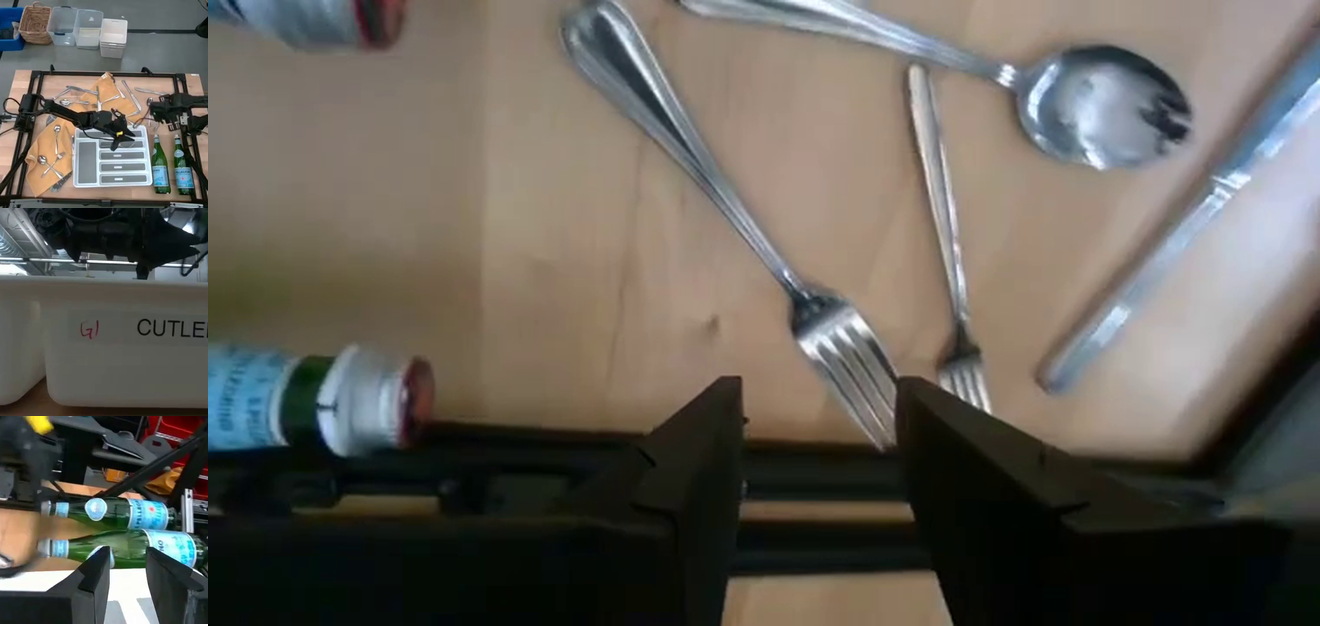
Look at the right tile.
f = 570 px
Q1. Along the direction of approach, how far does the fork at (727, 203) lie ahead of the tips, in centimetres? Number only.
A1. 10.2

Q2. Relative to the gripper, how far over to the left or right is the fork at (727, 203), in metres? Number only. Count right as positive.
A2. -0.022

